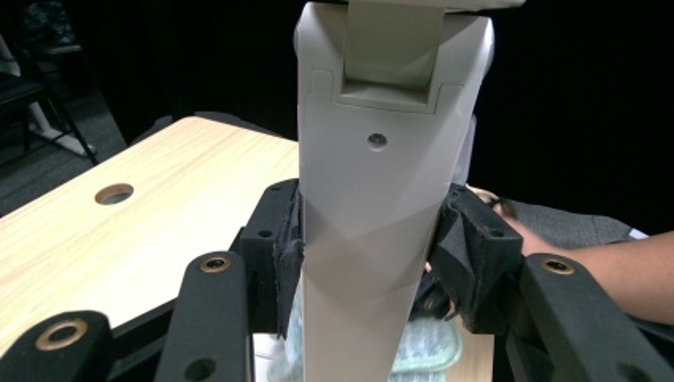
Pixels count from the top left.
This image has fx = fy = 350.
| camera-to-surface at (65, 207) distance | 46.4 cm |
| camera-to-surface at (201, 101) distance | 158.4 cm |
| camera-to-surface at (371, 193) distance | 8.7 cm |
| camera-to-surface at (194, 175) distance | 53.1 cm |
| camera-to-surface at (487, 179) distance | 122.0 cm |
